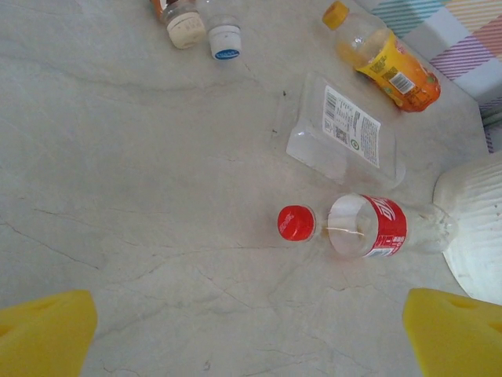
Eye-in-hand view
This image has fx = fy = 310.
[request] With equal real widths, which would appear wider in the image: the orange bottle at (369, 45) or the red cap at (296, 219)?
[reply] the red cap
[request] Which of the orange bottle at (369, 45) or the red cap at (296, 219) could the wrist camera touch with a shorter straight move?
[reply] the red cap
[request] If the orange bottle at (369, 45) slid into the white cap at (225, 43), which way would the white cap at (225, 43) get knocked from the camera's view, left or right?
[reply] left
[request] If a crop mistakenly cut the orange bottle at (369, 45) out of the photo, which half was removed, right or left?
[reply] right
